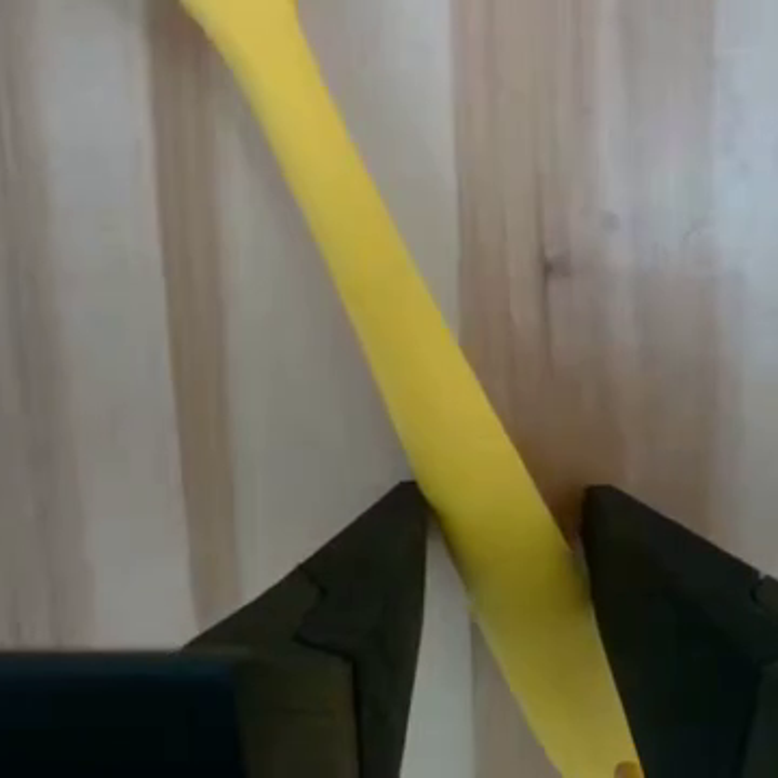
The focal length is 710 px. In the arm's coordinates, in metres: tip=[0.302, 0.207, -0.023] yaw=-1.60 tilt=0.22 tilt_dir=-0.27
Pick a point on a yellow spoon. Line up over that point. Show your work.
Yellow spoon: at (530, 597)
Going straight down, the gripper lands at: (510, 511)
Gap right in the picture ≈ 0.000 m
Gap up in the picture ≈ -0.007 m
Picture right, in the arm's axes = (cos(yaw), sin(yaw)) = (cos(-1.60), sin(-1.60)) = (-0.029, -1.000)
Picture up, in the arm's axes = (-sin(yaw), cos(yaw)) = (1.000, -0.029)
Move = gap right · picture right + gap up · picture up = 0.000 · (-0.029, -1.000) + (-0.007) · (1.000, -0.029) = (-0.007, 0.000) m
Goal = tip + move = (0.302, 0.207) + (-0.007, 0.000) = (0.295, 0.207) m
Distance to move = √((-0.007)² + 0.000²) = 0.007 m
Lined up before moving (within 0.02 m)? 0.007 < 0.02, so yes
